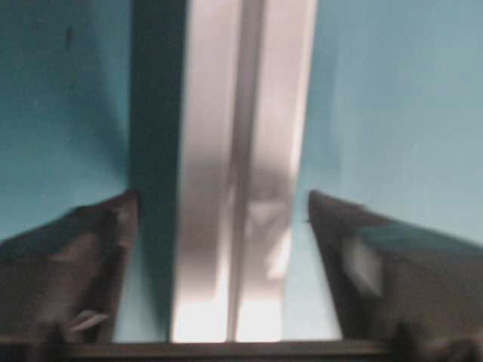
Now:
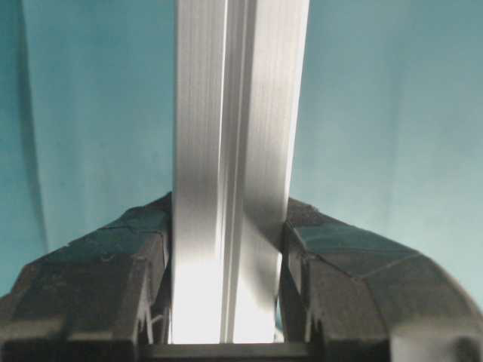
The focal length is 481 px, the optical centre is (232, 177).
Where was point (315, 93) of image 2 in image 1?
[351, 185]
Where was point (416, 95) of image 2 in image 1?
out of view
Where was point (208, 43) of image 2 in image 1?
moved
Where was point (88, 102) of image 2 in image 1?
out of view
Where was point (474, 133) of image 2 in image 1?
out of view
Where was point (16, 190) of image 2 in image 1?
out of view
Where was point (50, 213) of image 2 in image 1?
out of view
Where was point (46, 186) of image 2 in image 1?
out of view
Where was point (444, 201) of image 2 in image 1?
out of view
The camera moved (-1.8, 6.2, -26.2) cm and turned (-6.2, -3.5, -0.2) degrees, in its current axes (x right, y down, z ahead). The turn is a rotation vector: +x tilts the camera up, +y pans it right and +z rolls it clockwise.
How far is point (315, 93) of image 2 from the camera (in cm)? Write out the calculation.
In image 1: (351, 185)
Lens distortion: small
With the camera's turn undone = (351, 185) rotated by (6.2, 3.5, 0.2) degrees = (383, 133)
Disparity in x = 383 − 315 = 68 px
Pixels from centre = 383 − 232 = 151 px
Depth = (focal length × move right − pixels from centre × move ahead) / disparity = (481 × (-1.8) − 151 × (-26.2)) / 68 = (-865.8 − (-3956.2)) / 68 = 3090.4 / 68 = 45.4 cm
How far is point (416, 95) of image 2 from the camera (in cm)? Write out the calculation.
In image 1: out of view, so can't triangulate
Estimated depth ≈ 45.2 cm
